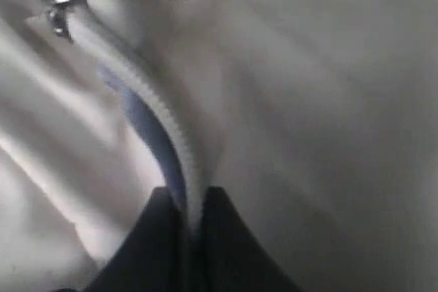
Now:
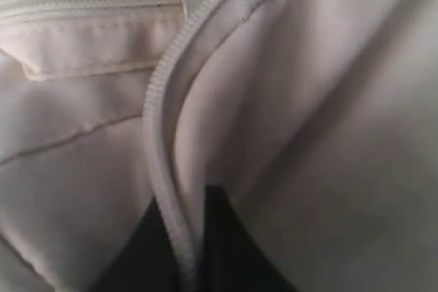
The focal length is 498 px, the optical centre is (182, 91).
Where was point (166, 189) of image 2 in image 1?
moved
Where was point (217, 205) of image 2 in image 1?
on the gripper
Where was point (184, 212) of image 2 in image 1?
on the gripper
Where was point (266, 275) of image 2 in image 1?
on the gripper
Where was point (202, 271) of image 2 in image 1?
on the gripper
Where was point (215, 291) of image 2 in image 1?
on the gripper
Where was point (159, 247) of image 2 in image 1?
on the gripper
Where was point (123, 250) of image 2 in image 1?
on the gripper
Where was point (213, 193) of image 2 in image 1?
on the gripper
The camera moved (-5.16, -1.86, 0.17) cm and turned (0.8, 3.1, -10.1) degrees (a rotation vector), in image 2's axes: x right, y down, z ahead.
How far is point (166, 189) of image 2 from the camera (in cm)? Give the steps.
In image 1: it moved, so can't triangulate
Estimated depth ≈ 11.2 cm
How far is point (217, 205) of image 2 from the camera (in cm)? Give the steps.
In image 1: it moves with the camera, so can't triangulate
Estimated depth ≈ 10.4 cm
